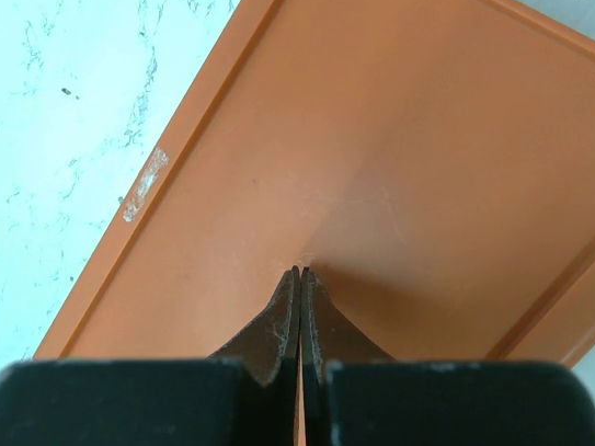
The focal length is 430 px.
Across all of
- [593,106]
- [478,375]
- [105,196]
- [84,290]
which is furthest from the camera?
[105,196]

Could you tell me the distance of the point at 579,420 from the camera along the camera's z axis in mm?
31

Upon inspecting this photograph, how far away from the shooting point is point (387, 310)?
145 millimetres

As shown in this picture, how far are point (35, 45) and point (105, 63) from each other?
0.329 ft

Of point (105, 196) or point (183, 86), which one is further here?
point (105, 196)

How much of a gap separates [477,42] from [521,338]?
94 millimetres

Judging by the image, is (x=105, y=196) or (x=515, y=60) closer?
(x=515, y=60)

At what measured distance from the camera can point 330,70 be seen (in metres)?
0.152

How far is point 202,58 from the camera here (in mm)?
348

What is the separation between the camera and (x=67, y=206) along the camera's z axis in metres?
0.409

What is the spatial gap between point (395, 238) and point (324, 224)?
0.083 feet

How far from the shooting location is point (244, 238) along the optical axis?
0.165m

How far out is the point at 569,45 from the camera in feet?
0.411

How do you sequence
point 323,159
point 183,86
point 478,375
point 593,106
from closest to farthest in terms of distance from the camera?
point 478,375 < point 593,106 < point 323,159 < point 183,86

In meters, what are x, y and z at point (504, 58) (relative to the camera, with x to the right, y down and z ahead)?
(0.065, -0.052, 0.132)

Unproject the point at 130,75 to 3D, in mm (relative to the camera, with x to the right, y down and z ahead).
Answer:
(-146, -130, 379)

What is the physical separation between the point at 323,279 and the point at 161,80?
283 millimetres

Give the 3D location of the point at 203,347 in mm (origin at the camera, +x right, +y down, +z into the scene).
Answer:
(-37, 49, 170)

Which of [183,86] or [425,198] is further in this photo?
[183,86]

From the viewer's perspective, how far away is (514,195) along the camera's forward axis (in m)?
0.131

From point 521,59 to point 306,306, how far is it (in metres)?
0.100

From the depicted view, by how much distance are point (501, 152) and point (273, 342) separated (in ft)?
0.310

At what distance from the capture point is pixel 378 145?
0.482ft
